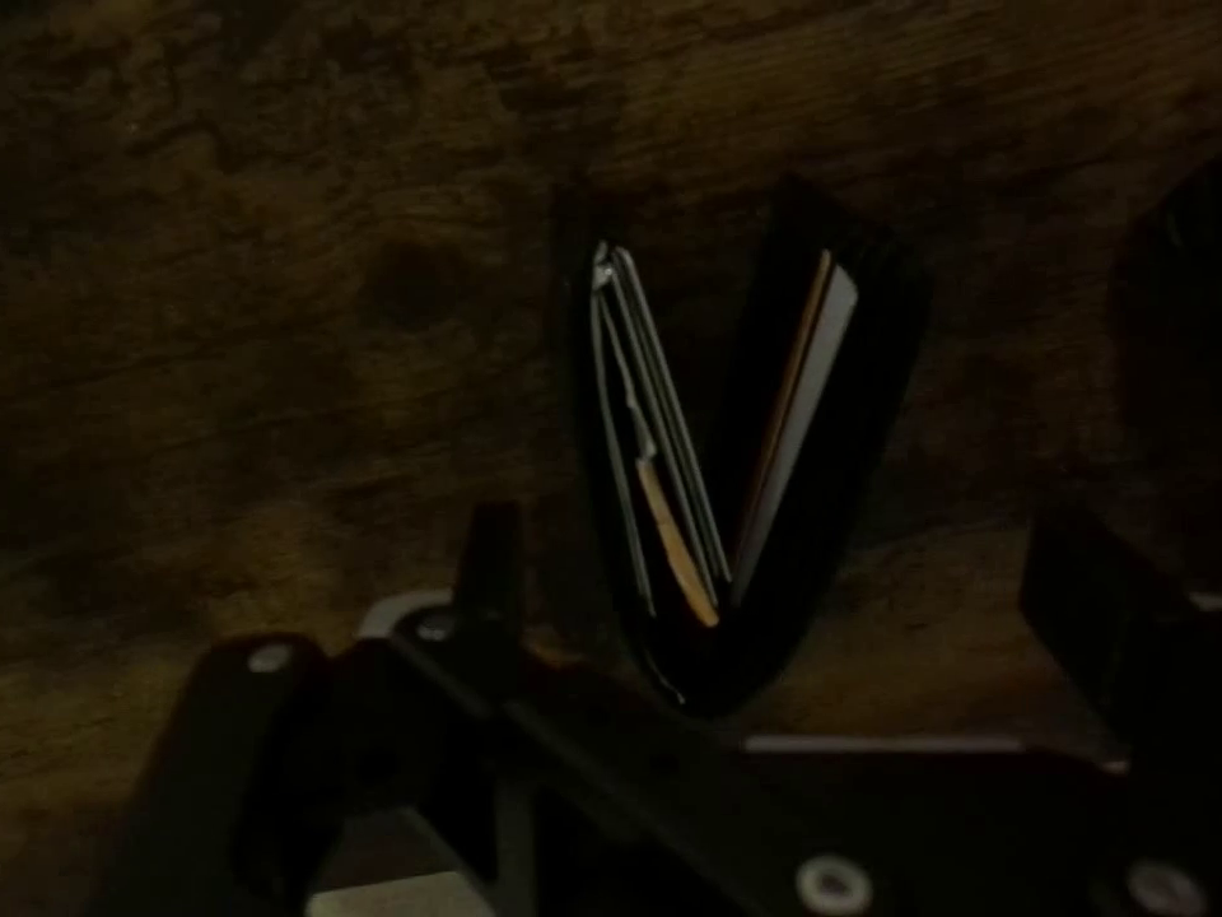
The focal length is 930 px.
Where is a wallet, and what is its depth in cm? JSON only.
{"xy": [835, 473], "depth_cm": 19.4}
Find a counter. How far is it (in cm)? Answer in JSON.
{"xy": [102, 317], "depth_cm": 27.9}
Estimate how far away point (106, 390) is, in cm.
28.9
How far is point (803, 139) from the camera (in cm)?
24.6
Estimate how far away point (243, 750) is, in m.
0.092
